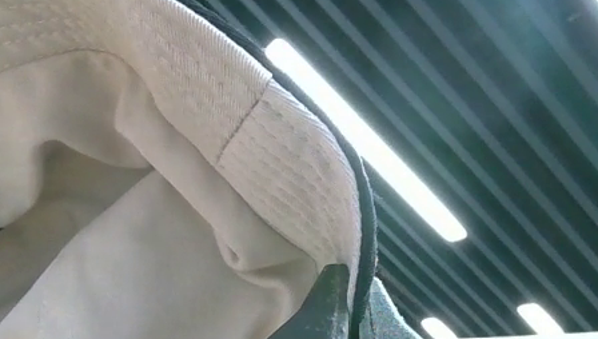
### How far away from the viewer does pixel (383, 184) sit?
2.56 m.

### How far from the camera would you say pixel (302, 31) is?
2.22 m.

### What depth does the camera see pixel (334, 39) at?
2.18 m.

### How far is pixel (58, 63) from where the picture was taken?
0.17 m.

### What's the distance from my viewpoint to pixel (557, 240)?
2.28 m.

### Say the depth of pixel (86, 212).
0.19 m.

### Estimate how far pixel (383, 184) lies from pixel (334, 39) in the physical scene.
0.71 m.

### How far is pixel (86, 212) away from pixel (58, 63)?
0.05 m.

